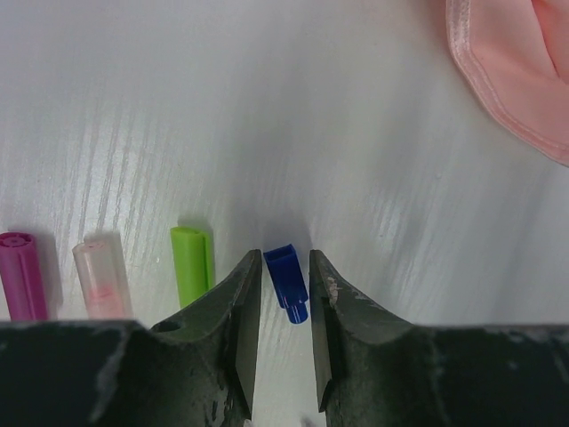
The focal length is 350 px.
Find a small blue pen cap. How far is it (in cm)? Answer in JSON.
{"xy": [286, 277], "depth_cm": 14.6}
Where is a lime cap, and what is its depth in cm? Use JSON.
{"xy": [191, 264], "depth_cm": 13.7}
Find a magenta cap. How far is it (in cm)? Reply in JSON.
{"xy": [21, 275], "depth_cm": 12.5}
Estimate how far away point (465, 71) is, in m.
0.138
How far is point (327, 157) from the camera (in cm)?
14.4
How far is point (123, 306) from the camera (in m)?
0.142
